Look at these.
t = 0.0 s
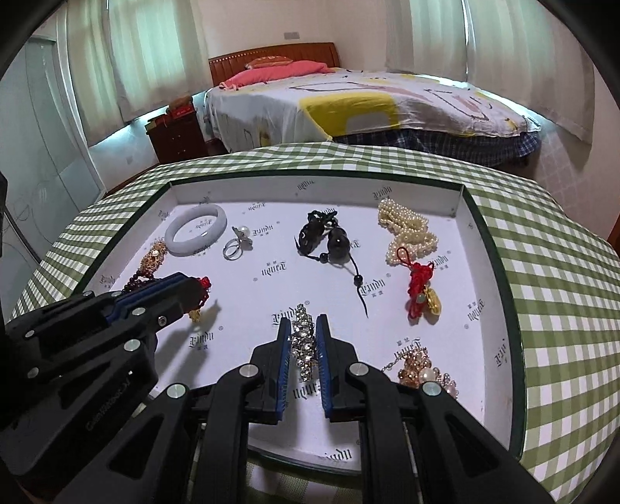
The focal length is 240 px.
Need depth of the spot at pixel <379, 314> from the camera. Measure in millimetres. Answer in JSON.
{"estimate_mm": 140}
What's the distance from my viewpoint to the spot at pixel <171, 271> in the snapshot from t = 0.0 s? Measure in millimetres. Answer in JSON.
{"estimate_mm": 191}
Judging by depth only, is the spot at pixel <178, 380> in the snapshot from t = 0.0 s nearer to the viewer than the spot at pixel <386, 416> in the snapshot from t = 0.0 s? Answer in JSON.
{"estimate": false}
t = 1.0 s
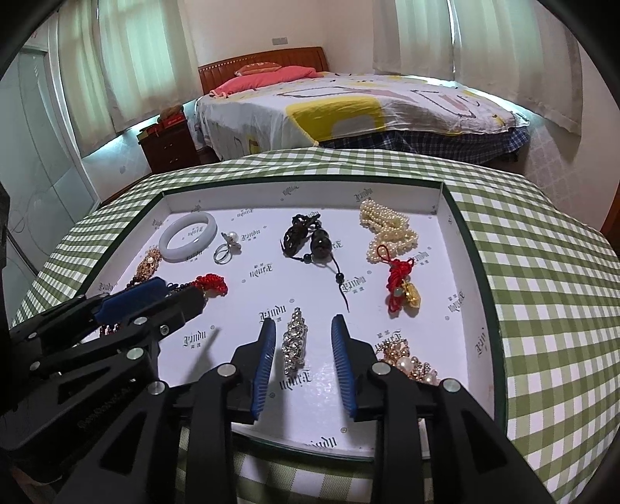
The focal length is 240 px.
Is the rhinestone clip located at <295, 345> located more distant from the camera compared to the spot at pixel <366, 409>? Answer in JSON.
{"estimate": true}
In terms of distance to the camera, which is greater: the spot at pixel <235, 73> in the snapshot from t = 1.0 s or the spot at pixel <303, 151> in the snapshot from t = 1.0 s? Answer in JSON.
{"estimate": "spot at pixel <235, 73> in the snapshot from t = 1.0 s"}
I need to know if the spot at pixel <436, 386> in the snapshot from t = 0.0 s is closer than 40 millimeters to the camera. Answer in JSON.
{"estimate": false}
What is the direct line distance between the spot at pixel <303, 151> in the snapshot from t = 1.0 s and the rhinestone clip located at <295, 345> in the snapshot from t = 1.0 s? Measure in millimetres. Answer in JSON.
{"estimate_mm": 349}
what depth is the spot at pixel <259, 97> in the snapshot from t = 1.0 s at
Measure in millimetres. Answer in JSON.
{"estimate_mm": 571}
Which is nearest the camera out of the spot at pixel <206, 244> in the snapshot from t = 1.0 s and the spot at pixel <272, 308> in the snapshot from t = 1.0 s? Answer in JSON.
{"estimate": "spot at pixel <272, 308> in the snapshot from t = 1.0 s"}
